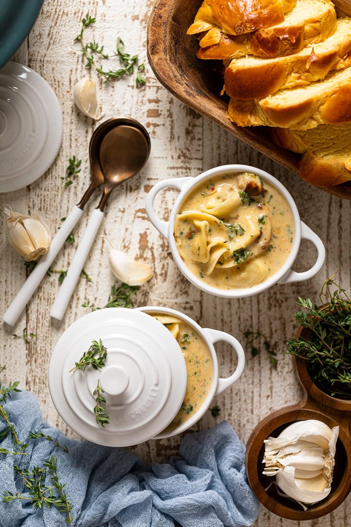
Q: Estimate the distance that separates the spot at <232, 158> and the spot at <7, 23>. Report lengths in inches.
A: approximately 8.2in
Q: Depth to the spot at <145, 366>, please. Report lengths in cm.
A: approximately 48.9cm
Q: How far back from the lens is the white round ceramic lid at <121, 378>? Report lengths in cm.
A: approximately 46.9cm
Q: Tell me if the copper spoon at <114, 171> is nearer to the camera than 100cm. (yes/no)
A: yes
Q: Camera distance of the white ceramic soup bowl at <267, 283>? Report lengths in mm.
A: approximately 519mm
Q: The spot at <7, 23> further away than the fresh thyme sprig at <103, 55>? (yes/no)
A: no
